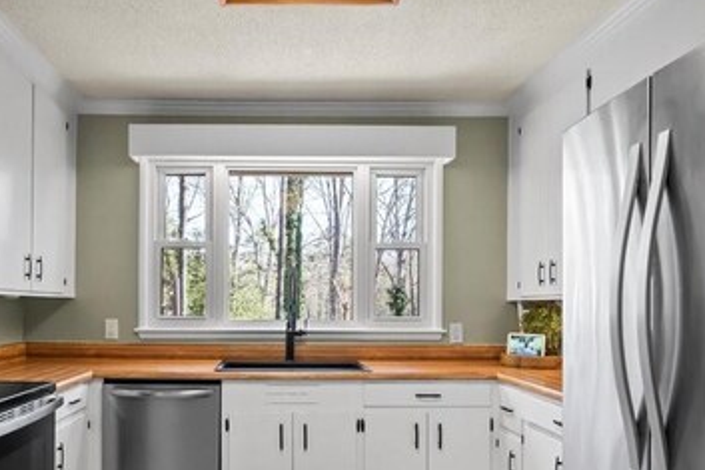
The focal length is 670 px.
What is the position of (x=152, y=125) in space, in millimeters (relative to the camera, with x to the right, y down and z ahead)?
(-1169, -633, 3868)

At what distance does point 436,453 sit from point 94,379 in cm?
177

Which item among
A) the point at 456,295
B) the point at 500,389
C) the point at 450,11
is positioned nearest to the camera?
the point at 450,11

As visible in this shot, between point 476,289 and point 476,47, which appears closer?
point 476,47

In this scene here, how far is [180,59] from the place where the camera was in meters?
3.27

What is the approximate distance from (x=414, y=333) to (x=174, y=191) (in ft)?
5.52

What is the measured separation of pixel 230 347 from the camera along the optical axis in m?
3.86

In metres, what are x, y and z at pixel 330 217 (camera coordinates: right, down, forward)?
(-0.15, -0.10, 4.13)

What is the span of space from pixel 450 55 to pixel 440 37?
241 millimetres

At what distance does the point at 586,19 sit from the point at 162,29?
178 cm

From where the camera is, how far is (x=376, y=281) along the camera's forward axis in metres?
4.11

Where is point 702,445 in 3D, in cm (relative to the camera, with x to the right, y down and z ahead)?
(69, 42, 138)

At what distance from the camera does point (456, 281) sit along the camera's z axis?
4117 mm

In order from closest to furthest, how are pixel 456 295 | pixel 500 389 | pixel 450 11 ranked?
pixel 450 11, pixel 500 389, pixel 456 295

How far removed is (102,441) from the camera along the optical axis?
315 cm

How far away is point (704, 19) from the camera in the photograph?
2.40 meters

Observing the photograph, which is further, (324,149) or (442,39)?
(324,149)

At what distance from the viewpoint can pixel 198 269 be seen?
3.98m

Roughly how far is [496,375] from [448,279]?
0.83 m

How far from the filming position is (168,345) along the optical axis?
383 cm

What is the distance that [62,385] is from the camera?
268 cm

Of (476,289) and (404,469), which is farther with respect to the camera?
(476,289)

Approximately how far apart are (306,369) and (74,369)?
124cm
